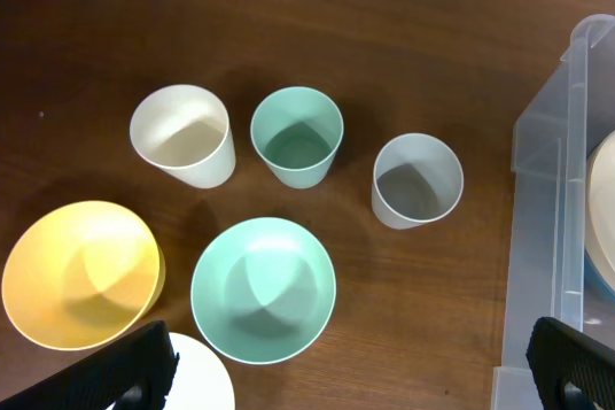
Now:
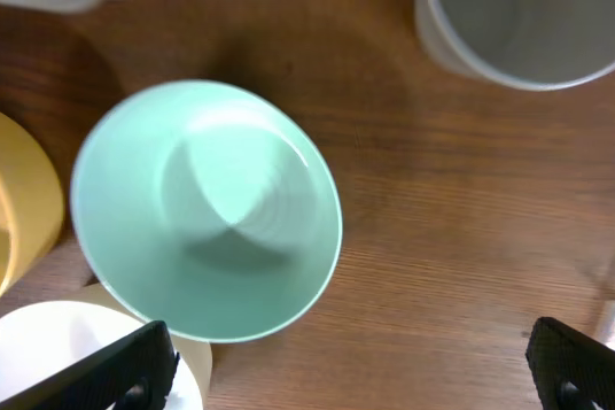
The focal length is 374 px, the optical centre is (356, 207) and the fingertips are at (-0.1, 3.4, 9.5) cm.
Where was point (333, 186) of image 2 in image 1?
[334, 279]
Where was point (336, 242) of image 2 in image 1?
[326, 317]
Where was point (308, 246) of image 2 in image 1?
[308, 321]
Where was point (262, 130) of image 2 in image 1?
[290, 250]
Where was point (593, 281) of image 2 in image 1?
[482, 352]
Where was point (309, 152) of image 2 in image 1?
[319, 257]
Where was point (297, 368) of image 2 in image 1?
out of view
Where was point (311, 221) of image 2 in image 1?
[312, 305]
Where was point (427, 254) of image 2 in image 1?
[380, 331]
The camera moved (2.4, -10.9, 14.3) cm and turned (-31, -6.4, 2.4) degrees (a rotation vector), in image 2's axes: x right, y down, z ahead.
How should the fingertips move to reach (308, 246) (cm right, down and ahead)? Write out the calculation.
Match in image 1: (308, 321)
Lens distortion: small
Corrected for the turn = (308, 321) rotated by (31, 6.4, -2.4) degrees = (352, 114)
Shift in y = 114 - 246 = -132 px
Pixels from centre = 114 - 207 = -93 px
Depth = (focal length * move down - pixels from centre * move ahead) / shift = (374 * (-10.9) - (-93) * 14.3) / (-132) = (-4076.6 - (-1329.9)) / (-132) = -2746.7 / (-132) = 20.8 cm
Right of the camera = (x - centre x) * depth / focal length = (308 - 356) * 20.8 / 374 = -2.7 cm
Down from the camera = (y - centre y) * depth / focal length = (246 - 207) * 20.8 / 374 = 2.2 cm
From the fingertips = (right, down, depth) - fingertips = (-2.7, 2.2, 20.8) - (-0.1, 3.4, 9.5) = (-2.6, -1.2, 11.3) cm
Between the fingers? no
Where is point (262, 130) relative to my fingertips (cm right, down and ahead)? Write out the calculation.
Match in image 1: (290, 250)
Lens distortion: small
Corrected for the turn = (290, 250) rotated by (31, 6.4, -2.4) degrees = (327, 40)
Shift in y = 40 - 130 = -90 px
Pixels from centre = 40 - 207 = -167 px
Depth = (focal length * move down - pixels from centre * move ahead) / shift = (374 * (-10.9) - (-167) * 14.3) / (-90) = (-4076.6 - (-2388.1)) / (-90) = -1688.5 / (-90) = 18.8 cm
Right of the camera = (x - centre x) * depth / focal length = (262 - 356) * 18.8 / 374 = -4.7 cm
Down from the camera = (y - centre y) * depth / focal length = (130 - 207) * 18.8 / 374 = -3.9 cm
From the fingertips = (right, down, depth) - fingertips = (-4.7, -3.9, 18.8) - (-0.1, 3.4, 9.5) = (-4.6, -7.3, 9.3) cm
Between the fingers? no
